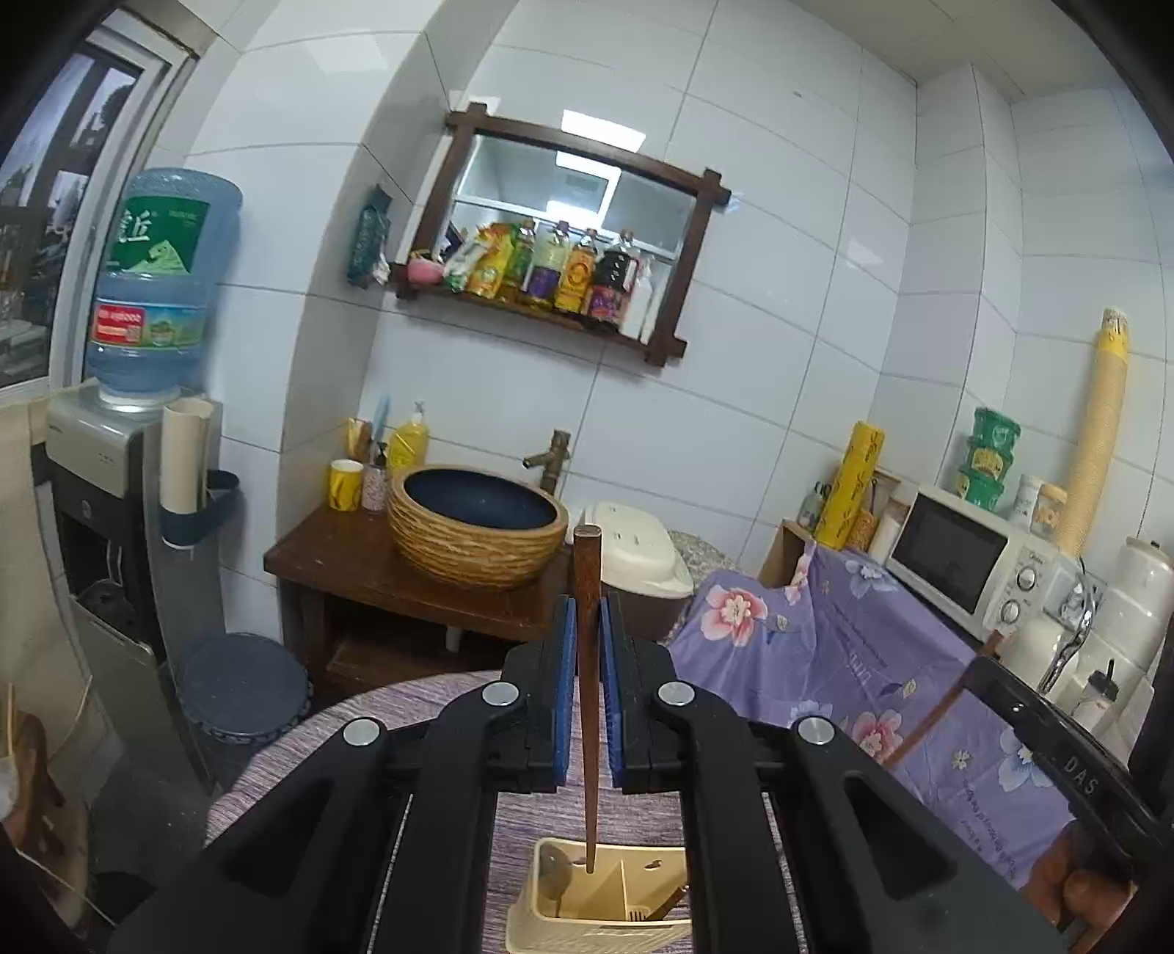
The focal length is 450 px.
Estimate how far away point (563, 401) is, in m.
1.129
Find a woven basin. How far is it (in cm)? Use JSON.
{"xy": [470, 528], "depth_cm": 75.8}
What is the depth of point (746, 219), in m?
1.026
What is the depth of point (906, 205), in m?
1.026
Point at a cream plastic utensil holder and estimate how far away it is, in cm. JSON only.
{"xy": [642, 872], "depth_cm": 26.4}
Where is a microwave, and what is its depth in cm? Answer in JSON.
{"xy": [972, 564], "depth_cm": 69.5}
